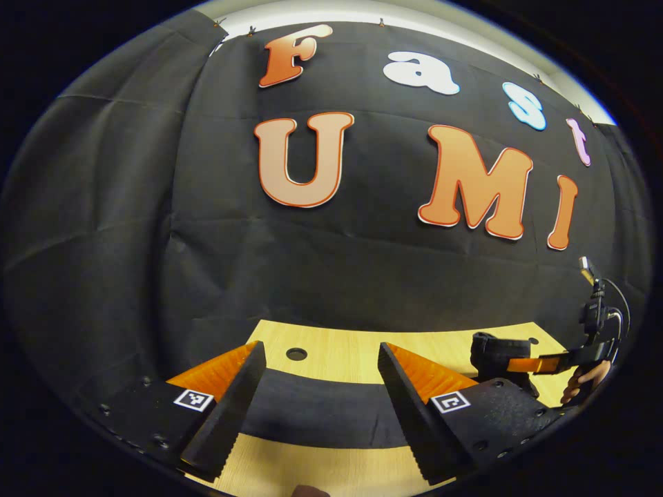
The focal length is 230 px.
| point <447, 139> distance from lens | 48.2 cm. |
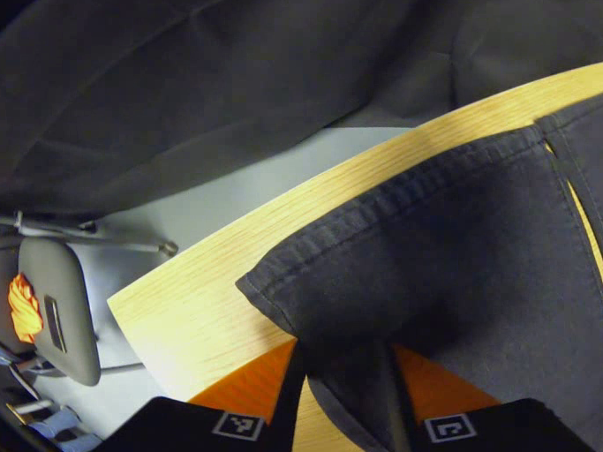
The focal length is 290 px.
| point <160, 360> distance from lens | 15.3 cm. |
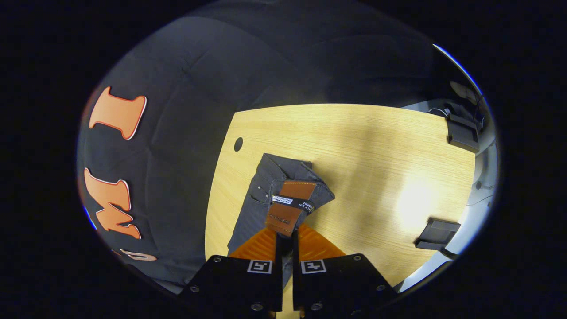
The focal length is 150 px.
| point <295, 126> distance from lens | 32.7 cm. |
